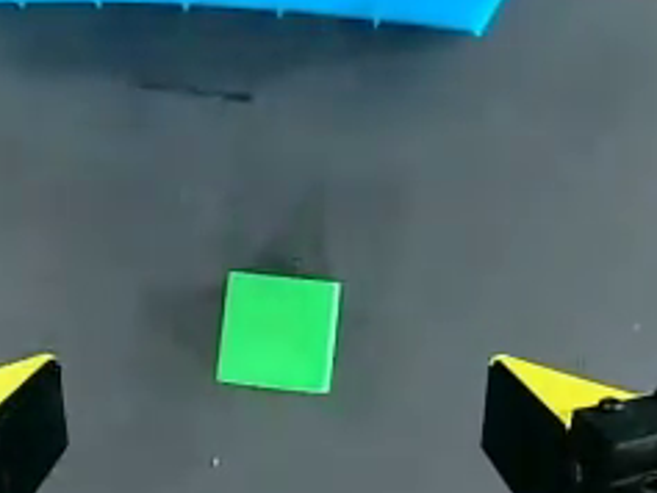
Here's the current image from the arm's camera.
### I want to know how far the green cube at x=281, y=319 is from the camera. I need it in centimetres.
14.5 centimetres

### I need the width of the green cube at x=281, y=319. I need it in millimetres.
29 millimetres

